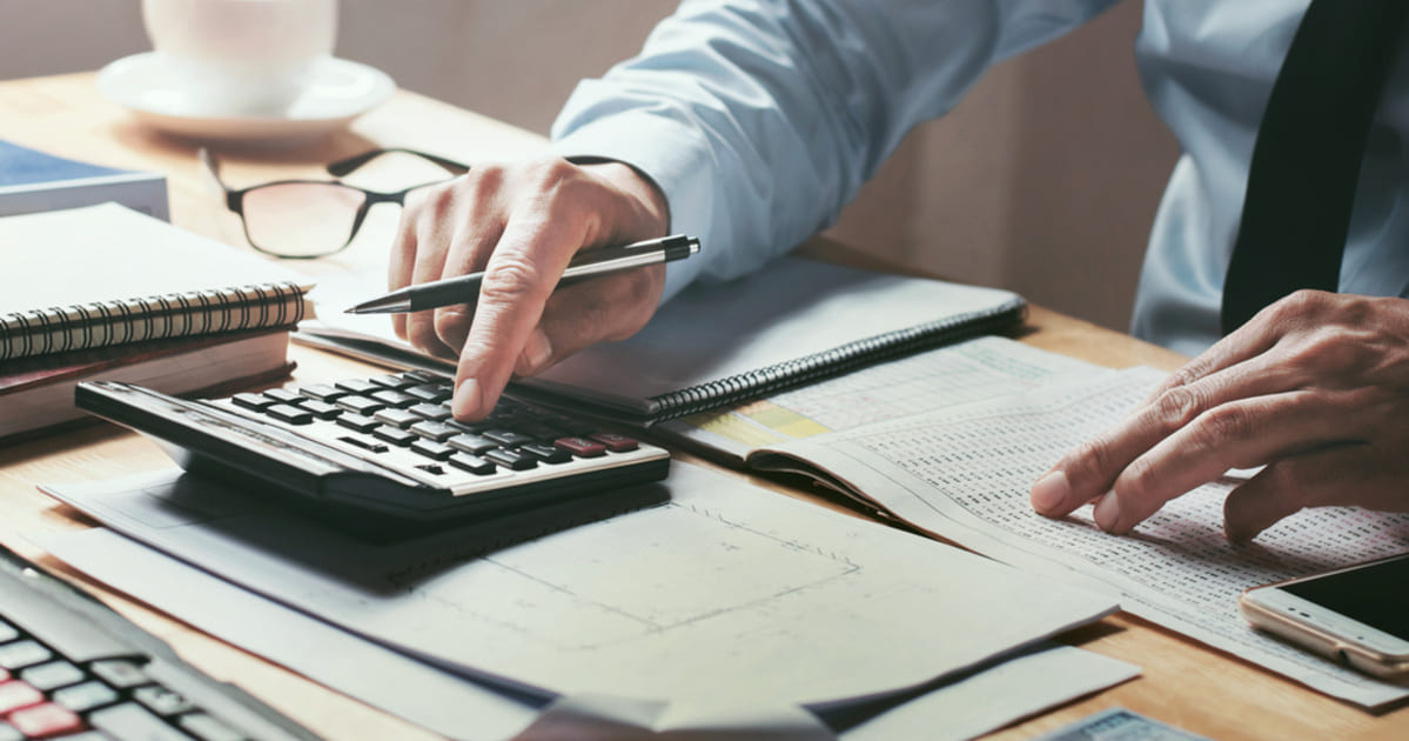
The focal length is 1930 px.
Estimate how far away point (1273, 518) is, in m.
0.622
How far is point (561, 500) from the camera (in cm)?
61.1
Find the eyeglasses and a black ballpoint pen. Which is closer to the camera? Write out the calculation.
Eyeglasses: pixel (313, 205), depth: about 90.6 cm
Black ballpoint pen: pixel (569, 274), depth: about 70.9 cm
Compare the depths: 70.9 < 90.6
Closer: black ballpoint pen
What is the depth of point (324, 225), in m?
0.895
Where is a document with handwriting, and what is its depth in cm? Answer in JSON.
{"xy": [629, 591], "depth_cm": 56.0}
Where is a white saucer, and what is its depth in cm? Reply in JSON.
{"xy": [297, 122], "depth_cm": 101.7}
